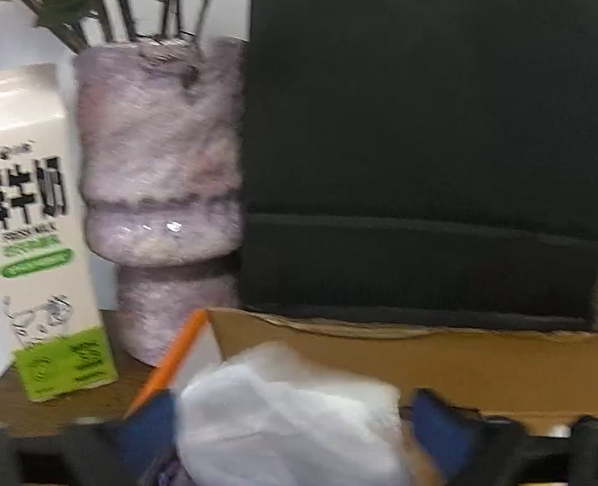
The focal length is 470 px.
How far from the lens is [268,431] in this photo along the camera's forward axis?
12.4 cm

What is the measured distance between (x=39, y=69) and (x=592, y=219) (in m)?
0.38

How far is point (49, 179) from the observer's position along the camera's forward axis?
0.26m

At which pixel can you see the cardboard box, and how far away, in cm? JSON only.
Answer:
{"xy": [423, 359], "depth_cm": 27.8}

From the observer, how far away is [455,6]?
0.24 metres

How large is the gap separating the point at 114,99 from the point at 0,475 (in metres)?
0.24

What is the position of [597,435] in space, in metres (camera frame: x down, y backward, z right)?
(0.039, -0.078, 0.064)

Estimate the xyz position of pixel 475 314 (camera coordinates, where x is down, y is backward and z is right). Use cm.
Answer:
(4.8, -30.1, 12.1)

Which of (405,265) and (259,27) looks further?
(405,265)

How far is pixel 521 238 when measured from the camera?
0.28 m

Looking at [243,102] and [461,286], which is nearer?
[243,102]

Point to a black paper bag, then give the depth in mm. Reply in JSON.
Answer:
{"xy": [430, 128], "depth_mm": 268}

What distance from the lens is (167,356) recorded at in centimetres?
23.6

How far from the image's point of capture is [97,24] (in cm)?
27.0

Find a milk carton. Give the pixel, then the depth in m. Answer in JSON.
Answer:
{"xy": [29, 234], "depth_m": 0.258}

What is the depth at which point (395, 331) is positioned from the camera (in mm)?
274

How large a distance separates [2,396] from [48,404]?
46mm

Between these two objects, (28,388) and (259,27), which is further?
(28,388)

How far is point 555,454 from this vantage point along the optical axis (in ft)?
0.25

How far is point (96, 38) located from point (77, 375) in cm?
23.7
